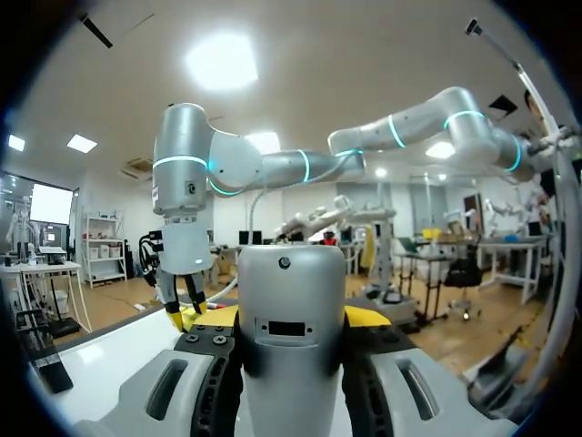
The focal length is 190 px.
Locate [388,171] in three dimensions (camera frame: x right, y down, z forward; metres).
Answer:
(2.336, -1.339, 4.302)

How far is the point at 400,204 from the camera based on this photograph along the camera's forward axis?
16.221 feet

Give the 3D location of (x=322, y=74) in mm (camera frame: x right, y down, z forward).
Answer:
(289, -1619, 1590)

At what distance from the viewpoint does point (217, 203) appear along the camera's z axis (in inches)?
205.88

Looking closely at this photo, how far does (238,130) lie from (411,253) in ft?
9.580

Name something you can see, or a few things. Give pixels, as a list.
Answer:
- probe (292, 337)

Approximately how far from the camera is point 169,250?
23.8cm

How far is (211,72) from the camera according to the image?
1.300 m

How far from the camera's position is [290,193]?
520.7cm

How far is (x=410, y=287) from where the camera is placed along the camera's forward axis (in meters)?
2.100

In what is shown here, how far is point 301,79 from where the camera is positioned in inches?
66.33

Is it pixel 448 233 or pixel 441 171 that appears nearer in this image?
pixel 448 233

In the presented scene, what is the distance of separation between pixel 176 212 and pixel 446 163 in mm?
5307

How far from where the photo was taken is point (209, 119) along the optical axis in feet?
7.312

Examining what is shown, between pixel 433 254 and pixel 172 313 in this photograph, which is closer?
pixel 172 313

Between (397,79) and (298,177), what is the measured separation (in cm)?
218.3

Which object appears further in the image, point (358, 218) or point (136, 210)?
point (136, 210)

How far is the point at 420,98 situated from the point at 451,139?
142.7 cm
